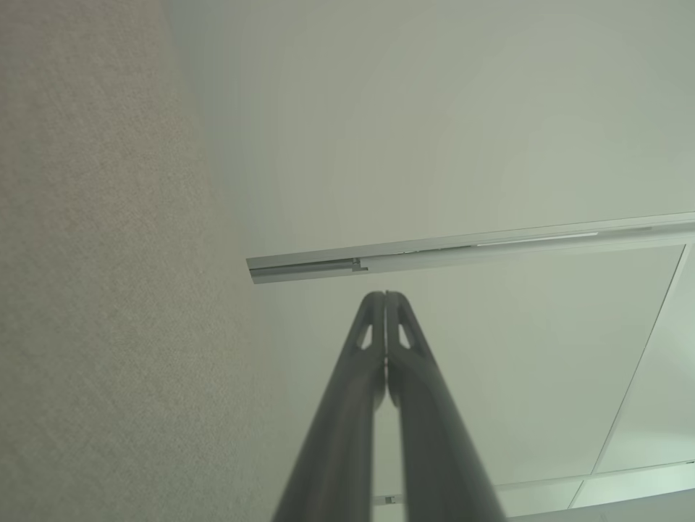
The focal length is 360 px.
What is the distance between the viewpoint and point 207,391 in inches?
11.82

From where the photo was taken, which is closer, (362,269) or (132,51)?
(132,51)

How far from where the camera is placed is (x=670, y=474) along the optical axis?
4.210 feet

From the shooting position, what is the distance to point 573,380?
983 mm

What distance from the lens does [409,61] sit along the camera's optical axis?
0.589 m

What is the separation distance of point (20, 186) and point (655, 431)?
5.702 feet

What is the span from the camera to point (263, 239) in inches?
30.04

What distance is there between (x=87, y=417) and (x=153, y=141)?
0.624ft

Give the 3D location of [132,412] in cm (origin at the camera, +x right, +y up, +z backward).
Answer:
(-12.5, -8.8, -21.5)

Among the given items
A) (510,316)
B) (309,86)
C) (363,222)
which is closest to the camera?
(309,86)

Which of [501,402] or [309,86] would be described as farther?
[501,402]

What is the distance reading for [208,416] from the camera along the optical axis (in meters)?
0.296

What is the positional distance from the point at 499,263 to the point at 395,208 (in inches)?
11.47

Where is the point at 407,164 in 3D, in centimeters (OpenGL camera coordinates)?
(11.9, 18.8, -67.5)

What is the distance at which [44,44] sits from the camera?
0.188 metres

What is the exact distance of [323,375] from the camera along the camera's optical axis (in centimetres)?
95.1

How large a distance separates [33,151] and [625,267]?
104.5 centimetres

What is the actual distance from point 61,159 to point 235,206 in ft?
1.765

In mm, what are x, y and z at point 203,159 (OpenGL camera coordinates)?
(-137, 98, -363)

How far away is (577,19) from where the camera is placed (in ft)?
1.774

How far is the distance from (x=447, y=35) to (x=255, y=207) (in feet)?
1.505

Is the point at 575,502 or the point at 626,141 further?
the point at 575,502

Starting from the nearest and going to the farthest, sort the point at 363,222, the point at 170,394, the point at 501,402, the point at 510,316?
the point at 170,394 → the point at 363,222 → the point at 510,316 → the point at 501,402
